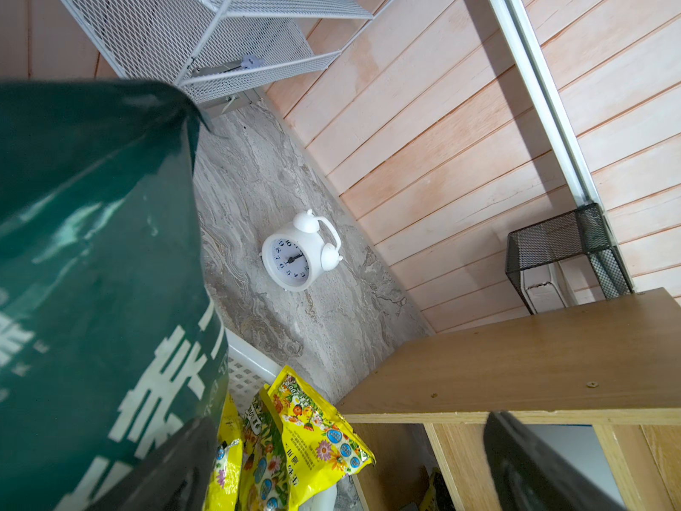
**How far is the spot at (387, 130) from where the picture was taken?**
Around 0.526 meters

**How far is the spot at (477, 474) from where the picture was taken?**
Around 0.311 meters

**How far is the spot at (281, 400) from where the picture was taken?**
Around 0.266 meters

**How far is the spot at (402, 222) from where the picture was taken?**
Around 0.606 meters

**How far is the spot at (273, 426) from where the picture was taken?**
Around 0.229 meters

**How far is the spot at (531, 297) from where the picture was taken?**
Around 0.433 meters

